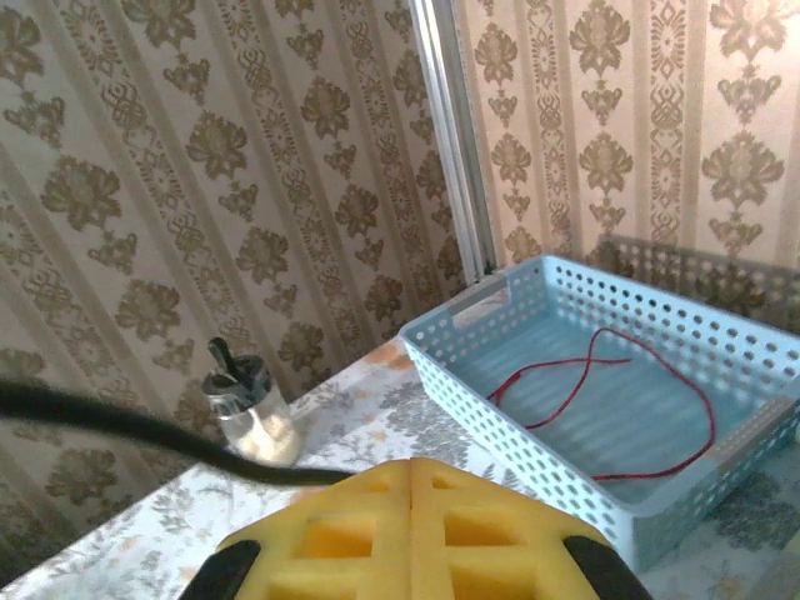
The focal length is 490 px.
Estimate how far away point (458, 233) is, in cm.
76.8
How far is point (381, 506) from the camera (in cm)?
7.2
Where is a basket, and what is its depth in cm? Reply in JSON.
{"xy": [634, 419], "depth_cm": 43.1}
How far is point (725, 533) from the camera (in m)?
0.332
